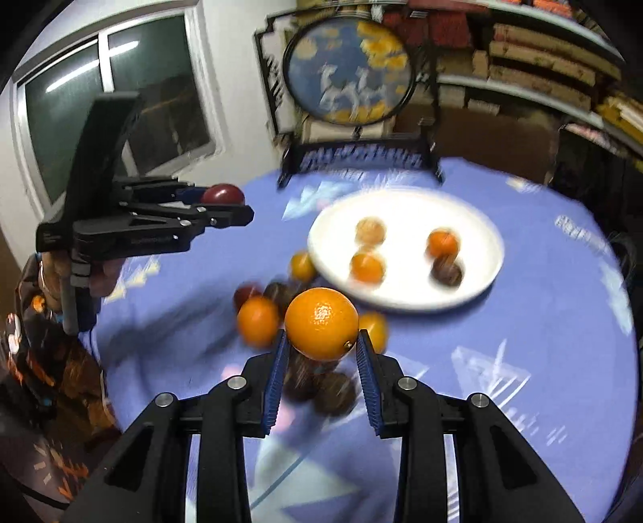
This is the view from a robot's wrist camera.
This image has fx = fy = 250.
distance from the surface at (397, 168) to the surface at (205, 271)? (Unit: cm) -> About 49.5 centimetres.
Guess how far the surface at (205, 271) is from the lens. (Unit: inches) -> Depth: 13.7 inches.
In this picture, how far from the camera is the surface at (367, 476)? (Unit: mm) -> Around 133 millimetres.
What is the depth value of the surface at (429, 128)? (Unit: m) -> Depth: 0.466 metres.
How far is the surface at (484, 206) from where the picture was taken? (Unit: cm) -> Looks like 38.8 centimetres.
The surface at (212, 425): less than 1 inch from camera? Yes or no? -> No
